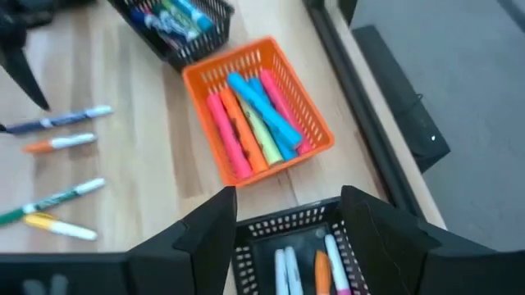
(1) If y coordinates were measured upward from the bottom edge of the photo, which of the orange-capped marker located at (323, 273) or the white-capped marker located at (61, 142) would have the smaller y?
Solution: The orange-capped marker
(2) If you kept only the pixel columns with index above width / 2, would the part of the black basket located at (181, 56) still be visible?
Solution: No
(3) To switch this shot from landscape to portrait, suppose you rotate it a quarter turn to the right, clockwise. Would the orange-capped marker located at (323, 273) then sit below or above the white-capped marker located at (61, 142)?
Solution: Below
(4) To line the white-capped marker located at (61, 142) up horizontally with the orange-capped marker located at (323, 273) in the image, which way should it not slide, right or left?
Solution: Left
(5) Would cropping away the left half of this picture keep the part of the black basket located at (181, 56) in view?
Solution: No
